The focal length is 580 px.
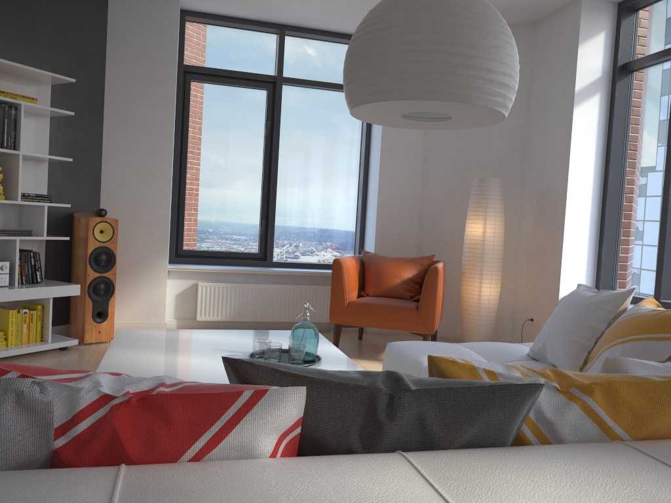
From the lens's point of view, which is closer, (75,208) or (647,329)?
(647,329)

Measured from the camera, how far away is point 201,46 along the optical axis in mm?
5643

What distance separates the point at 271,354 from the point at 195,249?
3441 millimetres

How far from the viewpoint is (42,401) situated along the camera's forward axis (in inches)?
31.5

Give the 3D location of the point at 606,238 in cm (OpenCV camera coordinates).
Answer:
(222, -11, 476)

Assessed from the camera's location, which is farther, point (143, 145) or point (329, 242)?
point (329, 242)

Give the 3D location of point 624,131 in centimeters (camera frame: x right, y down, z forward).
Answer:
(236, -98, 475)

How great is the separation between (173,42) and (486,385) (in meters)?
4.94

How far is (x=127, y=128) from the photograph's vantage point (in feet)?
16.7

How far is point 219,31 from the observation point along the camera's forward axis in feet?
18.6

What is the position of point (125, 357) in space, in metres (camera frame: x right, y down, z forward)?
(-0.90, 0.46, 2.50)

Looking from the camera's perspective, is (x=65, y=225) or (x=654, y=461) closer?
(x=654, y=461)

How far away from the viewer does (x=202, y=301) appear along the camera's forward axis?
5.37 meters

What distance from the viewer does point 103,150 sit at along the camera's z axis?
198 inches

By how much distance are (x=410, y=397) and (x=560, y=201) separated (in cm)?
423

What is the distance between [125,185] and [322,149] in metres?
1.99

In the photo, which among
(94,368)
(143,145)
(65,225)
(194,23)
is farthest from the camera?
(194,23)

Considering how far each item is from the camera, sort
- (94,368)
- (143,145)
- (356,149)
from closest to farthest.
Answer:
1. (94,368)
2. (143,145)
3. (356,149)

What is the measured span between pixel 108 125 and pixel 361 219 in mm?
2564

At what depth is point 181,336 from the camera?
299 cm

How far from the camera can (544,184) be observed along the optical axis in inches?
197

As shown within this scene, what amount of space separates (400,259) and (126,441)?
4284 millimetres

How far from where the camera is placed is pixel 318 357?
268 centimetres
